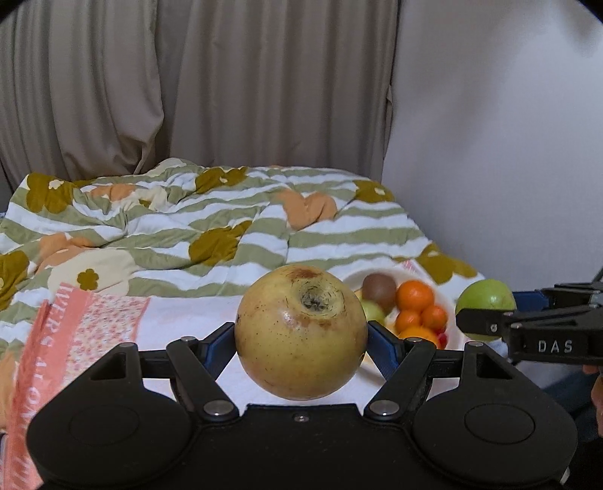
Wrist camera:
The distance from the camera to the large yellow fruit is 11.2 centimetres.
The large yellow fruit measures 6.3 centimetres across.
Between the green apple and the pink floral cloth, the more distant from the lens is the pink floral cloth.
